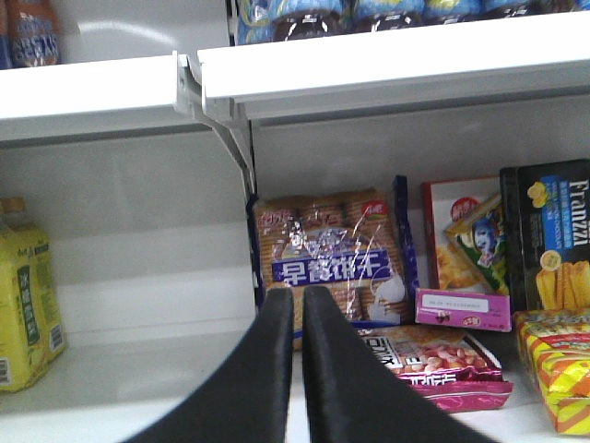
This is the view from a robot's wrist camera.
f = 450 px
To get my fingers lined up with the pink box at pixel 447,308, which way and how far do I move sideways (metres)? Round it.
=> Best guess: 0.15 metres to the right.
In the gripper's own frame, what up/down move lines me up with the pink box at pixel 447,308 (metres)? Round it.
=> You'd move 0.18 metres down.
